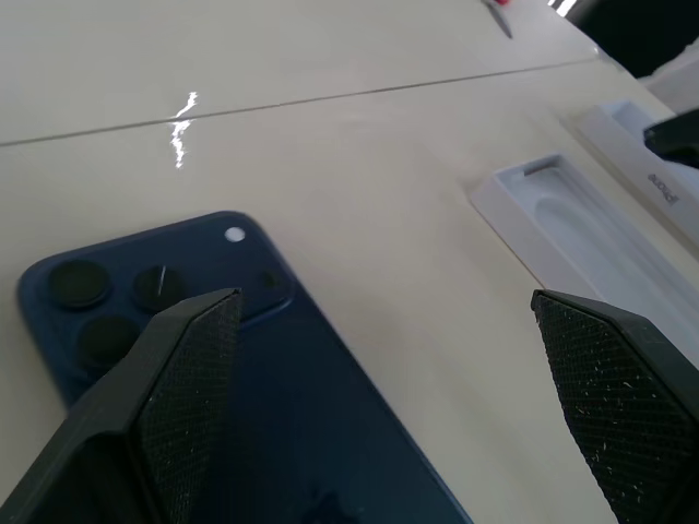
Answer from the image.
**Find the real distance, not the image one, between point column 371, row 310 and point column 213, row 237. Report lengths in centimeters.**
6.6 centimeters

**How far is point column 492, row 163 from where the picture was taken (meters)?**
0.282 meters

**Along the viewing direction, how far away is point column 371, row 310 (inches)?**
6.7 inches

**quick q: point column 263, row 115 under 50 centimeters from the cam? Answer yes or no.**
yes

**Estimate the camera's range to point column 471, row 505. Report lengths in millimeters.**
138 millimeters

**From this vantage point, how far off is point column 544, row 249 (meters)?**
0.229 meters

